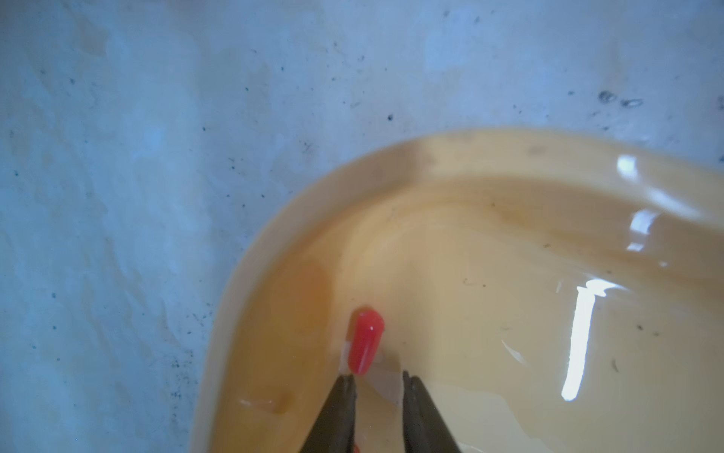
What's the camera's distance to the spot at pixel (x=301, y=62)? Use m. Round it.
Approximately 0.10 m.
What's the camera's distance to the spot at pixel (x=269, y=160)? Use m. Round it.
Approximately 0.10 m.
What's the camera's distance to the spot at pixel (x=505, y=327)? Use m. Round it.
Approximately 0.09 m.
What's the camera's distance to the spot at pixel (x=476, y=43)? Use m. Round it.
Approximately 0.08 m.
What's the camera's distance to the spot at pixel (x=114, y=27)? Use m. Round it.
Approximately 0.11 m.
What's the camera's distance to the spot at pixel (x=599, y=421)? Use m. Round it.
Approximately 0.09 m.
